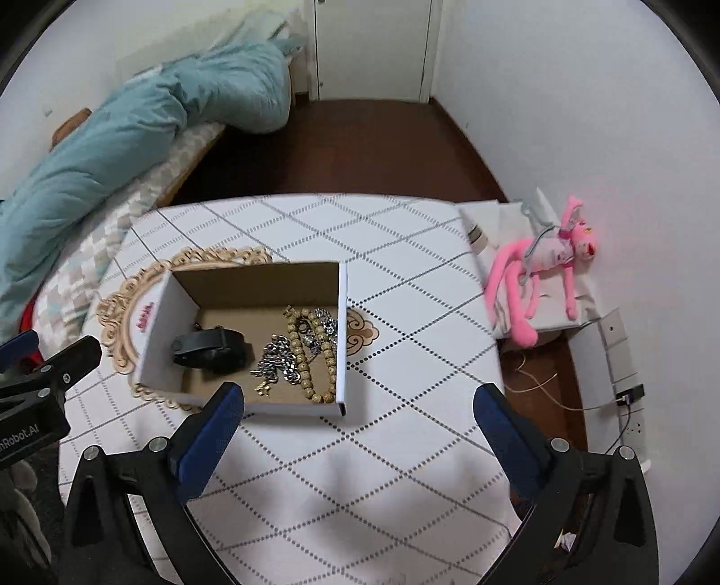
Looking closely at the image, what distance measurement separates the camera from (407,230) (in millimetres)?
355

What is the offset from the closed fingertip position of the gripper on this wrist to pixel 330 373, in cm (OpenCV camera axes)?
(-2.7, 2.6, 12.1)

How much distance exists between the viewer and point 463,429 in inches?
9.09

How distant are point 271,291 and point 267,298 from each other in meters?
0.014

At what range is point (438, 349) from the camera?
27.2 centimetres

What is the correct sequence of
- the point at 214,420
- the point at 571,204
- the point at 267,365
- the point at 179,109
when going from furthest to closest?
1. the point at 571,204
2. the point at 179,109
3. the point at 267,365
4. the point at 214,420

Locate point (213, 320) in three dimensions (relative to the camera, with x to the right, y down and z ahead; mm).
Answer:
(-161, 16, 280)

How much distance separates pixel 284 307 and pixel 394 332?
11.9cm

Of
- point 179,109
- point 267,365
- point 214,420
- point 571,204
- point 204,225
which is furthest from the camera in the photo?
point 571,204

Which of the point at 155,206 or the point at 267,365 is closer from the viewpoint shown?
the point at 267,365

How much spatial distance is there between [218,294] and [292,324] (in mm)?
87

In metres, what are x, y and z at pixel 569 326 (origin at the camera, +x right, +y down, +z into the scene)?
(0.547, 0.053, 0.567)

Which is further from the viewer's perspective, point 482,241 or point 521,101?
point 521,101

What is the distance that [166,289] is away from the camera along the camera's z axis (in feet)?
0.736

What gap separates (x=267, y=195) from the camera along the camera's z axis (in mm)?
1083

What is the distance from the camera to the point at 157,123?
0.382m

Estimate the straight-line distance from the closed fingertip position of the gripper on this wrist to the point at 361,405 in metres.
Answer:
0.127

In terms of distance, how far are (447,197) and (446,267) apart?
92.3 cm

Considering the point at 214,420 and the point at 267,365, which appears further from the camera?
the point at 267,365

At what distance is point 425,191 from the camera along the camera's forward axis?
1112 millimetres

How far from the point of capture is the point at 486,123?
102.7 centimetres

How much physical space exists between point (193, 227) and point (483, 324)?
42.0cm

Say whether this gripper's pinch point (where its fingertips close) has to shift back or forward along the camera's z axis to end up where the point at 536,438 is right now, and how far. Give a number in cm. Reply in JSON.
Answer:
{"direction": "back", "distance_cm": 6.3}

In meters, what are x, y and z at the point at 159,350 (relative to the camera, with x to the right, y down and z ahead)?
(-0.184, 0.042, 0.208)

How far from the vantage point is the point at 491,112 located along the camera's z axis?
0.946 metres

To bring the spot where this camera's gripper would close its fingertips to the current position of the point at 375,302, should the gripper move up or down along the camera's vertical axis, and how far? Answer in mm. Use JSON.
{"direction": "up", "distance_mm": 40}

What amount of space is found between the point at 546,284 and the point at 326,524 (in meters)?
0.741
